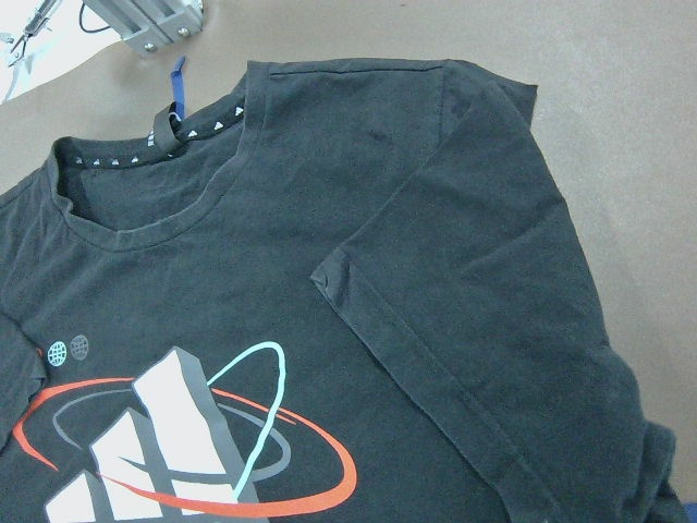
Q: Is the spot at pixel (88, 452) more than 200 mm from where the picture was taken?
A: yes
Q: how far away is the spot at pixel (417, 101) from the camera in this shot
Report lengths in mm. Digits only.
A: 311
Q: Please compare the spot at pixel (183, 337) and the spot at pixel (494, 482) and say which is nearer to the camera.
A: spot at pixel (494, 482)
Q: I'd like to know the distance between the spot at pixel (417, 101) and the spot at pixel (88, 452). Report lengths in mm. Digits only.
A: 310
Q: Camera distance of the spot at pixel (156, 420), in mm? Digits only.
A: 317
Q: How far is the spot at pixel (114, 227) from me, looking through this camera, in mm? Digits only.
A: 377
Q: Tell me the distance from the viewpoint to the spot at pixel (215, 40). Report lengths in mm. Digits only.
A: 397
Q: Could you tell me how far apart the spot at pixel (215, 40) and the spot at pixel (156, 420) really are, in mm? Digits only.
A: 285
